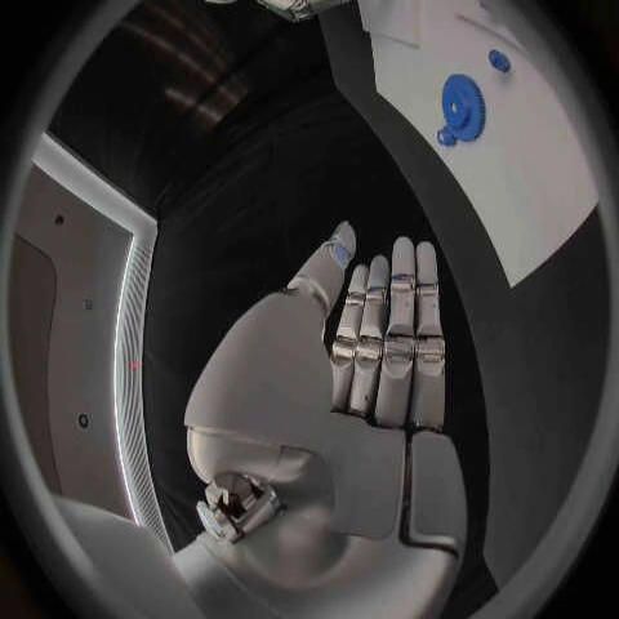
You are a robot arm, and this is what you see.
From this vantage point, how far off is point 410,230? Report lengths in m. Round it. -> 0.64
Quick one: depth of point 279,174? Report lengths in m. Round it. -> 0.94
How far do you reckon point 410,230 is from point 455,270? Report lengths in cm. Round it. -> 46
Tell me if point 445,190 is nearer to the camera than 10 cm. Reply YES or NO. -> NO
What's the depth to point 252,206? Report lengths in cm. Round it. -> 97
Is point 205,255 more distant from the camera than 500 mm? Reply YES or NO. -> YES
